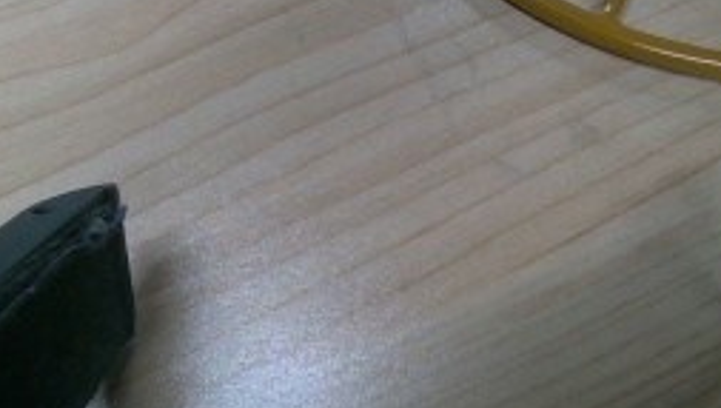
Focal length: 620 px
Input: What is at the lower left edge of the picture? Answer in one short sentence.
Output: It is a dark, angular piece that looks like part of the gripper.
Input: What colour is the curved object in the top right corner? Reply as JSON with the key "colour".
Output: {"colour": "yellow"}
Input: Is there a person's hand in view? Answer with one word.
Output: No
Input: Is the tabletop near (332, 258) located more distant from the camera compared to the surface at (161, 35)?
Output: Nope.
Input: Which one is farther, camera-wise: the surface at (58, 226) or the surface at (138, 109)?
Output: The surface at (138, 109).
